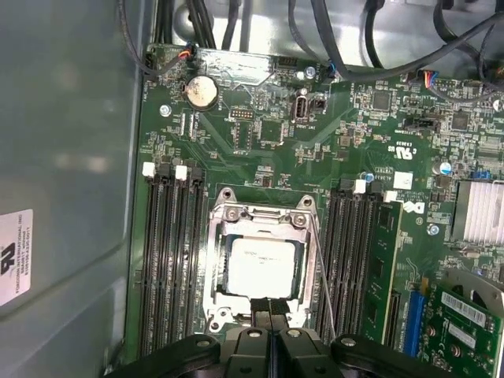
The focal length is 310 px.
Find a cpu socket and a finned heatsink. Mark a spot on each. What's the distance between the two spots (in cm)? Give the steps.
Cpu socket: pixel (261, 250), depth ≈ 21.3 cm
Finned heatsink: pixel (478, 224), depth ≈ 21.6 cm
Offset across the image ≈ 15.3 cm
Depth offset = 21.6 − 21.3 = 0.3 cm
Total distance = √(offset across the image² + depth offset²) = √(15.3² + 0.3²) = 15.3 cm
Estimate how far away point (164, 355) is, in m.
0.097
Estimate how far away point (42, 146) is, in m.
0.111
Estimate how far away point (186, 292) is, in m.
0.220
